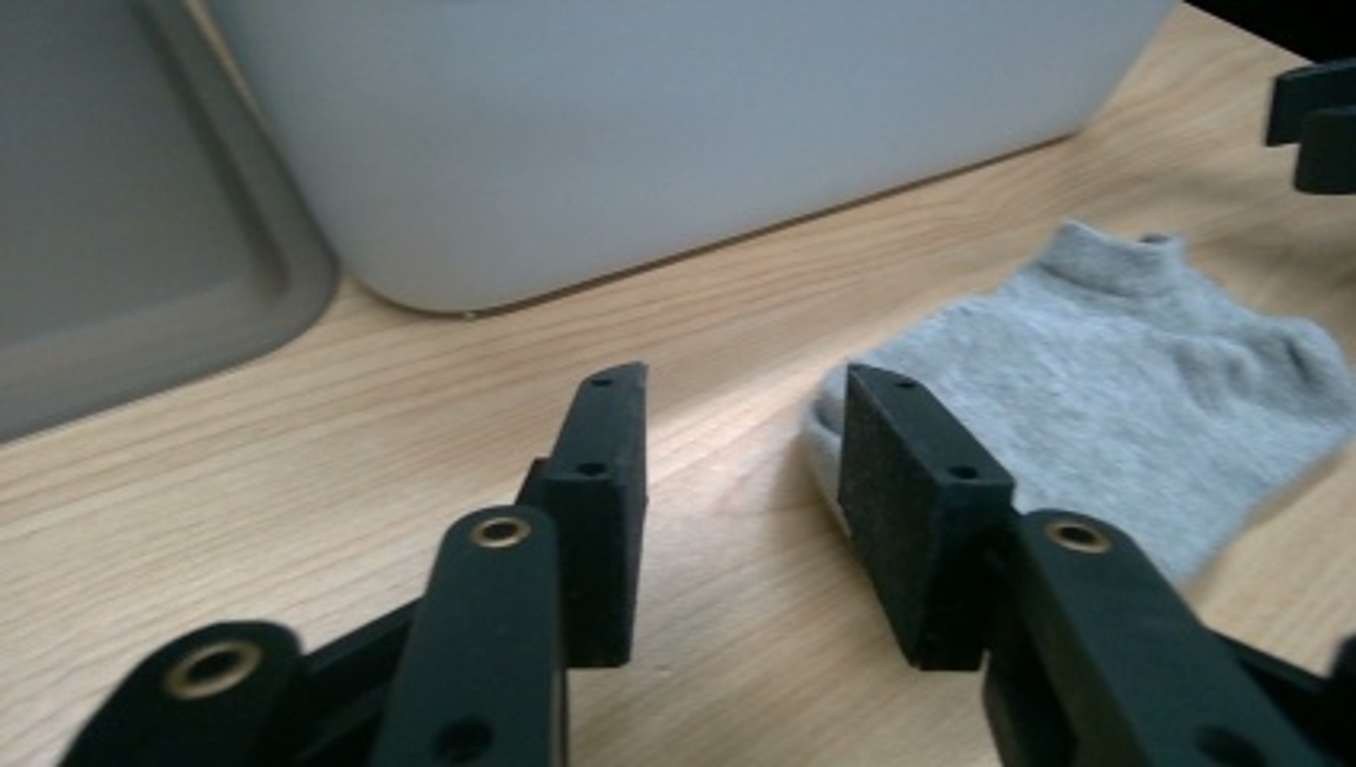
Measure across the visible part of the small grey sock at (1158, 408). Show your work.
Physical span ~ 8.0 cm
Edges: (1019, 275), (1257, 503)
Apparent span = sqrt((1257 - 1019)**2 + (503 - 275)**2) = 330 px
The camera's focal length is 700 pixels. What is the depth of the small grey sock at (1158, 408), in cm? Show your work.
Depth = focal length * physical span / apparent span = 700 * 8.0 / 330 = 17.0 cm
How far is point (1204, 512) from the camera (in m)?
0.148
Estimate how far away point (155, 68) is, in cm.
20.4
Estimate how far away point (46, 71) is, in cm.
19.4
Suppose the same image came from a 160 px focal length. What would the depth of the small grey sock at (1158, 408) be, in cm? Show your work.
Depth = focal length * physical span / apparent span = 160 * 8.0 / 330 = 3.9 cm
